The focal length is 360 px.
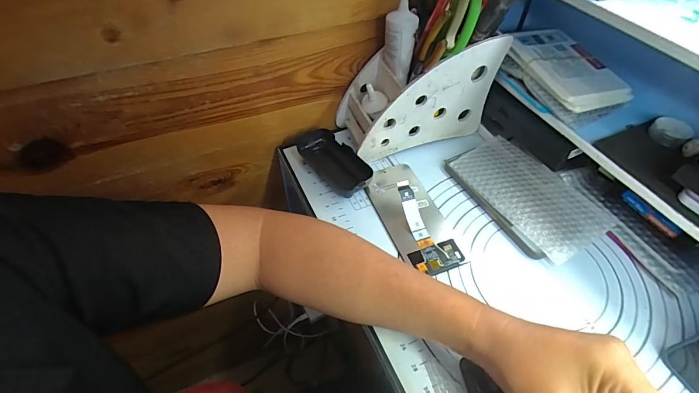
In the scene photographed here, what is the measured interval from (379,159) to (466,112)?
0.130 meters

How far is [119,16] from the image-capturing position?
315mm

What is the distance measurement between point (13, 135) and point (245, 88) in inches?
8.77

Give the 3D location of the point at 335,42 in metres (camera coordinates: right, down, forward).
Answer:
(-0.016, -0.178, 0.421)

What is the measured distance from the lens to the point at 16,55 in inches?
11.89

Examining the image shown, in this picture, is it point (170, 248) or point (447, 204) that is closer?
point (170, 248)

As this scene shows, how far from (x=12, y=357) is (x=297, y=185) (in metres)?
0.310

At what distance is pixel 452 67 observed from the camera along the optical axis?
40.8cm

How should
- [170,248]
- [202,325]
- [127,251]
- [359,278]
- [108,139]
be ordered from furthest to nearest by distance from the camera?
1. [202,325]
2. [108,139]
3. [359,278]
4. [170,248]
5. [127,251]

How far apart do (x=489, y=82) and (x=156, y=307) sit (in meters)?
0.428

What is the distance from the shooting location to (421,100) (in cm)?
43.3

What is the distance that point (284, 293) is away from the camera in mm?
343

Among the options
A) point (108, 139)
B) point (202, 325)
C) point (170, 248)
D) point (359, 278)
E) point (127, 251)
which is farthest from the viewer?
point (202, 325)

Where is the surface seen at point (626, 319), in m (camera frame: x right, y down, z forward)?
(0.267, 0.119, 0.352)

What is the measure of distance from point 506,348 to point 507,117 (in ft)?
0.979

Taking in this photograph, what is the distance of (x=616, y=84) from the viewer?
1.272 feet

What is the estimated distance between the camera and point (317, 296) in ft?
1.079

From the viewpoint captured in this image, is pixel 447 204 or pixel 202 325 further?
pixel 202 325

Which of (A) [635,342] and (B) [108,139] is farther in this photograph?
(B) [108,139]

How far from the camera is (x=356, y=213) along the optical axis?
1.425 ft

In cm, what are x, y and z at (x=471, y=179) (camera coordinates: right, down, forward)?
(15.1, -2.1, 45.2)

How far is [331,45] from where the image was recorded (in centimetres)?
42.3

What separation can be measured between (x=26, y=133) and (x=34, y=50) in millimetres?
91
